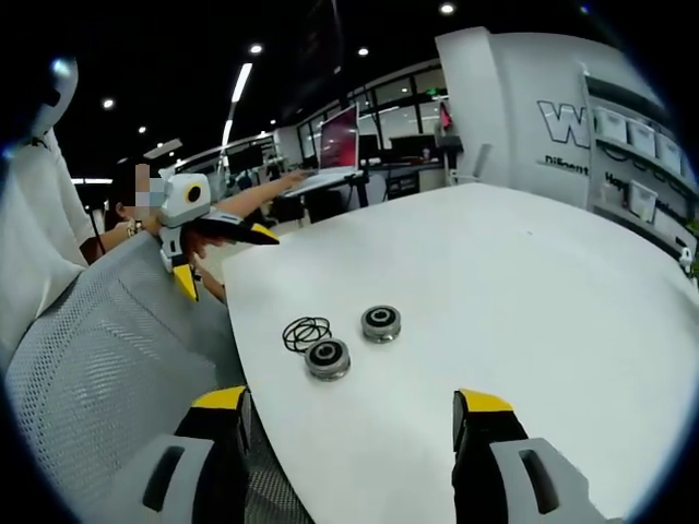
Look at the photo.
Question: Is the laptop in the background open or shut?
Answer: The laptop is open.

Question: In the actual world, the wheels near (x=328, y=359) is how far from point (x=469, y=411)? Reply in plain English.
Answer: It's about 128mm.

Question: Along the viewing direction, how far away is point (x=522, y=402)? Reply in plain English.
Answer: It's about 130mm away.

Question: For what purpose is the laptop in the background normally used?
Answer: Computing work

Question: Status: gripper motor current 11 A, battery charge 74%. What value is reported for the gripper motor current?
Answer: 11 A

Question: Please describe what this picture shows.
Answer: A wide-angle view of an office shows a white table bearing two round metal wheel-like parts and some thin black loops, with gripper jaws in the foreground and a person seated to the left.

